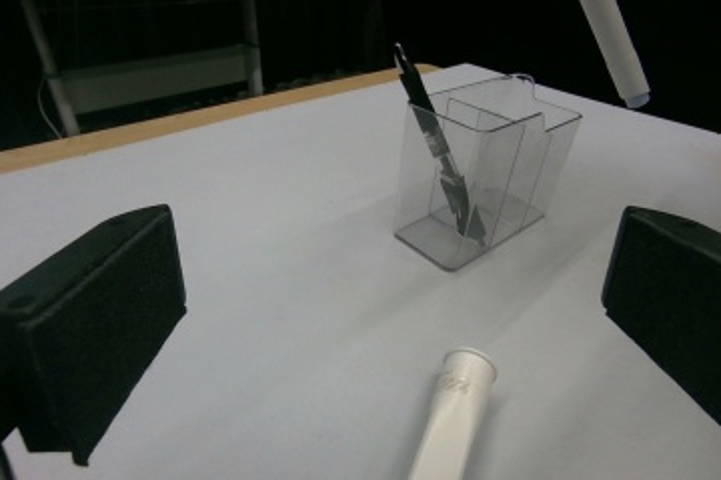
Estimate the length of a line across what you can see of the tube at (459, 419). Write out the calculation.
True size ~ 2.0 cm
Edges: (431, 410), (476, 425)
Size in pixels = sqrt((476 - 431)**2 + (425 - 410)**2) = 47 px
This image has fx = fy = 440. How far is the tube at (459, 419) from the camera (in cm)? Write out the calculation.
Distance from the camera = focal length * true size / size in pixels = 440 * 2.0 / 47 = 18.7 cm
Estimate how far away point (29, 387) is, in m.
0.056
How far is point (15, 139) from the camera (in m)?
1.498
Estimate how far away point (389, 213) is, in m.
0.355
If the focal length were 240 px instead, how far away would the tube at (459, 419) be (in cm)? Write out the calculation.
Distance from the camera = focal length * true size / size in pixels = 240 * 2.0 / 47 = 10.2 cm
